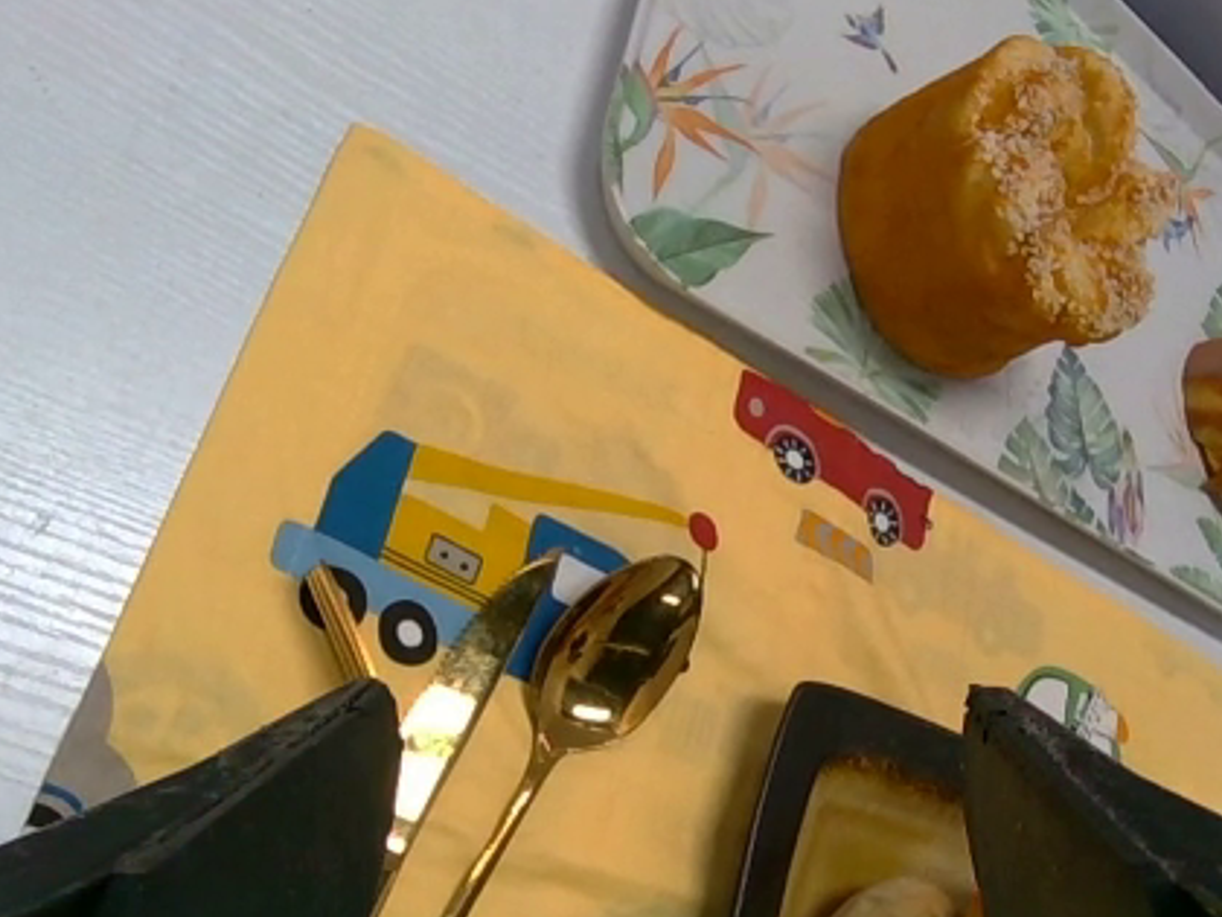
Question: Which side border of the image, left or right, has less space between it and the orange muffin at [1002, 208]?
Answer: right

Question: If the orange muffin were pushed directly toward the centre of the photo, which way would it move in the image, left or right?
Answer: left

